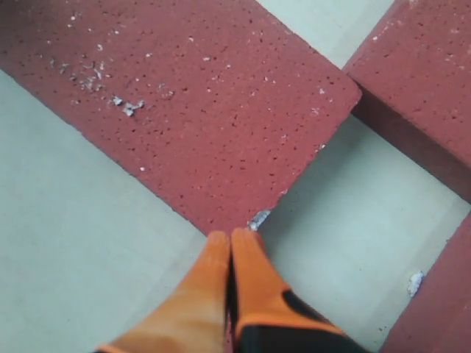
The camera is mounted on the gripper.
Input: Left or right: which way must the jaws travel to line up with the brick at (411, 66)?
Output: right
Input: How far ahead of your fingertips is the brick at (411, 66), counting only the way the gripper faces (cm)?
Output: approx. 10.9 cm
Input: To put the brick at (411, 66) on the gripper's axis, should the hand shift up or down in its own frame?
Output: up
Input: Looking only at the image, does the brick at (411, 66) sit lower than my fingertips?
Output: no
